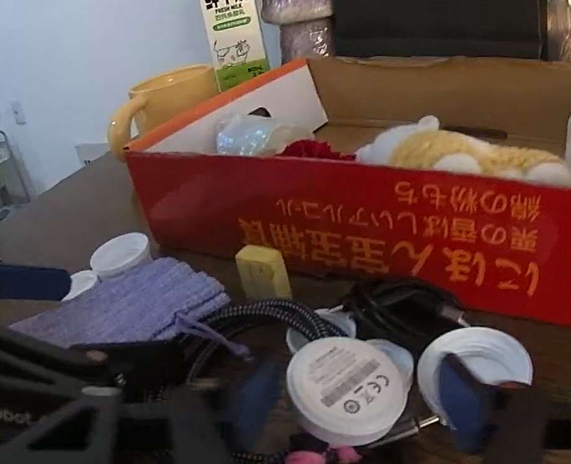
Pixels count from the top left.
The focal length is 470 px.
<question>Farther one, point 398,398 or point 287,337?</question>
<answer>Point 287,337</answer>
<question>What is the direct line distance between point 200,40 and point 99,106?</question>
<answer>44.0 cm</answer>
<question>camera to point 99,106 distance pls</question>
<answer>114.9 cm</answer>
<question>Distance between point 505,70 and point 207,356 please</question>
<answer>31.1 cm</answer>
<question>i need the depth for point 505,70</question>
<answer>33.4 cm</answer>
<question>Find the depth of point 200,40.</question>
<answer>85.3 cm</answer>
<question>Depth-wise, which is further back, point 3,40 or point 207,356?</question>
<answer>Point 3,40</answer>
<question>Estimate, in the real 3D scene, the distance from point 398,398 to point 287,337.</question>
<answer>7.2 cm</answer>
